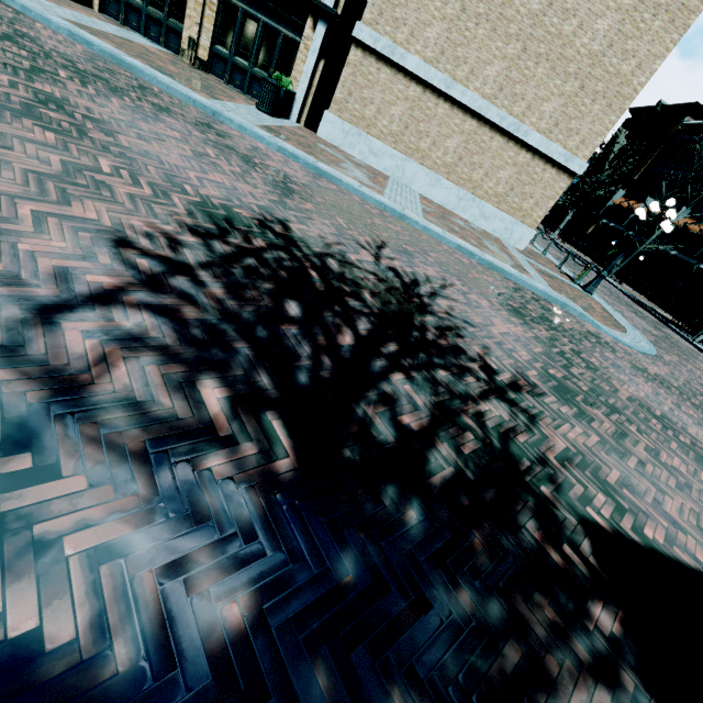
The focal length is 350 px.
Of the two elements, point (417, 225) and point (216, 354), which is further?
point (417, 225)

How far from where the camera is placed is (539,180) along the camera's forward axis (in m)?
13.2

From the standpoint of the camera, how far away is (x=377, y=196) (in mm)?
9094

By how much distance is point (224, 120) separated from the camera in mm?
8234

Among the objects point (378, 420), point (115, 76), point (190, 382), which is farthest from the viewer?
point (115, 76)

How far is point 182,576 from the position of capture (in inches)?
56.1

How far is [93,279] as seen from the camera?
246 centimetres

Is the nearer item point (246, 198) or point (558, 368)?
point (246, 198)

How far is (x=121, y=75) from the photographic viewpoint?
7.31 metres

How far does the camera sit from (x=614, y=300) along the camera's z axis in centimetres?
1725

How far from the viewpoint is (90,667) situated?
1.14 meters

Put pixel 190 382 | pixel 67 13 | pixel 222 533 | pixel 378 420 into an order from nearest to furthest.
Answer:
pixel 222 533 < pixel 190 382 < pixel 378 420 < pixel 67 13

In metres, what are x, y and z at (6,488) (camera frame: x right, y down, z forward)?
(-1.36, 0.54, 1.39)

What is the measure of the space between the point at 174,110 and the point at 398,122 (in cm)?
856

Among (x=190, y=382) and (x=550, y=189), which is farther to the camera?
(x=550, y=189)

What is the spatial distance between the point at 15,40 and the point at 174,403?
26.9ft

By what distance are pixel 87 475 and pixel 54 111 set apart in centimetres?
518

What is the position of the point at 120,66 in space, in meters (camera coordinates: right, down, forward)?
(-5.20, -6.41, 7.90)

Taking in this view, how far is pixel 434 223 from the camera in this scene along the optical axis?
9.98m

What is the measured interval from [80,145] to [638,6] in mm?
15578

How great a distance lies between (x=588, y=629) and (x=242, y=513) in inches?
85.1

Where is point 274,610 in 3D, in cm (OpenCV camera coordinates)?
(-32, 108, 147)

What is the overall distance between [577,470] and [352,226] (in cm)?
504
